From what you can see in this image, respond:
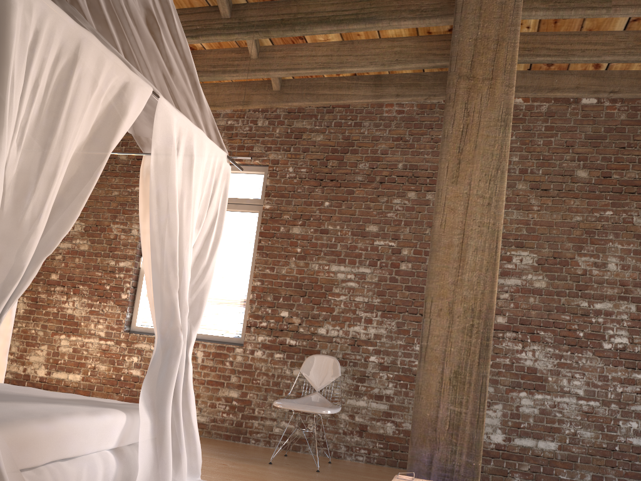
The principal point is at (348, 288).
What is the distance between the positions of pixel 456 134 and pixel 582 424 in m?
3.14

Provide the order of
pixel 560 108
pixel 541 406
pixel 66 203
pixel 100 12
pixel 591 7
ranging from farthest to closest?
pixel 560 108, pixel 541 406, pixel 591 7, pixel 100 12, pixel 66 203

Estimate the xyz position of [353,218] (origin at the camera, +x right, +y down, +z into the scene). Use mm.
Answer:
(53, -654, 5161)

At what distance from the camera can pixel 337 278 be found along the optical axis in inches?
202

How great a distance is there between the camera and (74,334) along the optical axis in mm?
5625

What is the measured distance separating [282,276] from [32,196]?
3250 mm

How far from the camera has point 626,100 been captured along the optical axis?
15.7 ft

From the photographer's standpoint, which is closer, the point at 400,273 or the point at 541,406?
the point at 541,406

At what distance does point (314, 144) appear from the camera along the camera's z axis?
535cm

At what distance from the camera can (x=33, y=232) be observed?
2032mm

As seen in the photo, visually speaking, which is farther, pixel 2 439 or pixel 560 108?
pixel 560 108

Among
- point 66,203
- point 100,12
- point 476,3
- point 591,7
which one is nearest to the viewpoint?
point 66,203

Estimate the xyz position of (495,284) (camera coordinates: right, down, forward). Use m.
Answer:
(0.60, -0.01, 2.23)

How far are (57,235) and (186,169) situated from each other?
40.7 inches

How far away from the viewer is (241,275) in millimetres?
5429

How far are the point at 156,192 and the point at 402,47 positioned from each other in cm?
270

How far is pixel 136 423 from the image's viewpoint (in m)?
3.04

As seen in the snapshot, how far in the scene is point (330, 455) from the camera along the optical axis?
490 centimetres

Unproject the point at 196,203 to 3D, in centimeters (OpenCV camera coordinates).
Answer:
(-87, -48, 314)

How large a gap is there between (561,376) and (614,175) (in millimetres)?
1769

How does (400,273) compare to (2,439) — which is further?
(400,273)

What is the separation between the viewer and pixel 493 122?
233 cm

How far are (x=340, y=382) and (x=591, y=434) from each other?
209cm
